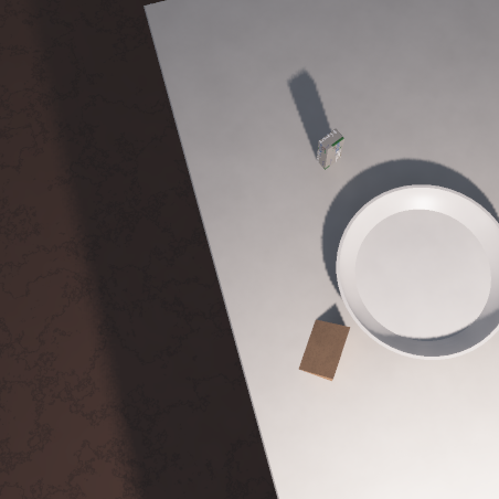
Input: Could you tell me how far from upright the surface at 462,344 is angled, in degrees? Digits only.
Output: 43
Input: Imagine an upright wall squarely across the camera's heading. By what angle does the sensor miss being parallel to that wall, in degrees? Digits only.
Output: 74
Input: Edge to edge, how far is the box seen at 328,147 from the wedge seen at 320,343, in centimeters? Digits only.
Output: 21.8
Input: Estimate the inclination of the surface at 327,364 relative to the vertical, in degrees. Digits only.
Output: 56
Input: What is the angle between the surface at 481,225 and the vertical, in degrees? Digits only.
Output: 46
